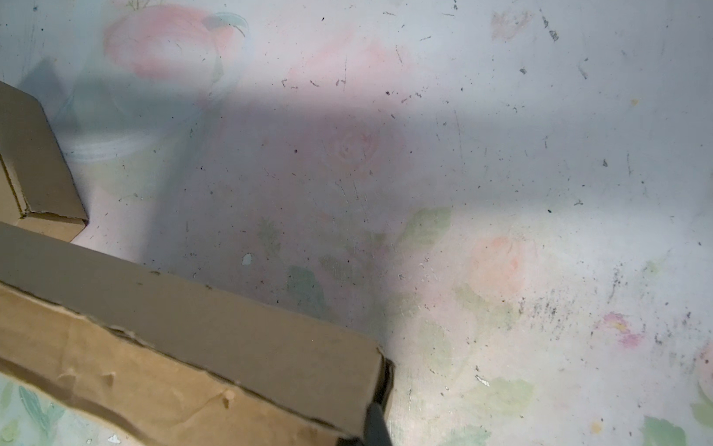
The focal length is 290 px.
(1) the depth at the surface at (x=561, y=16)?
1. 24 centimetres 2. 11 centimetres 3. 17 centimetres
Solution: 1
(2) Report the depth value at the surface at (x=462, y=283).
1. 37 centimetres 2. 24 centimetres
Solution: 2
(3) Looking at this photo, is the surface at (x=468, y=12) or the surface at (x=326, y=430) farther from where the picture was taken?
1. the surface at (x=326, y=430) 2. the surface at (x=468, y=12)
Solution: 2
